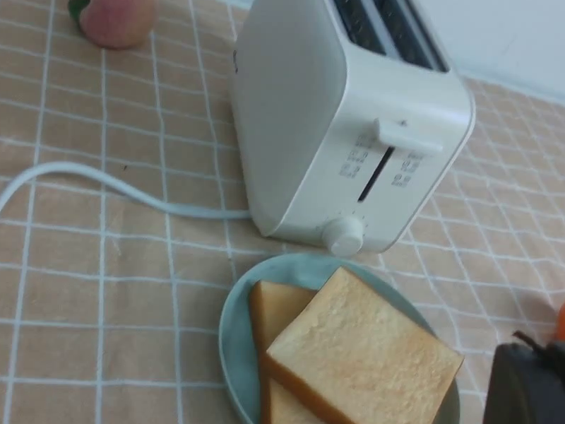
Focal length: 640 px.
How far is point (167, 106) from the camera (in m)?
0.585
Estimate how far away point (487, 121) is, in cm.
85.1
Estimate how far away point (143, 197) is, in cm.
48.4
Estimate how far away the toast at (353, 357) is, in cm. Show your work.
True span ≈ 10.7 cm
Edges: (300, 314), (432, 422)
Apparent span = √((432 − 300)² + (422 − 314)²) = 171 px
Depth = focal length × true span ÷ apparent span = 640 × 10.7 ÷ 171 = 40.0 cm
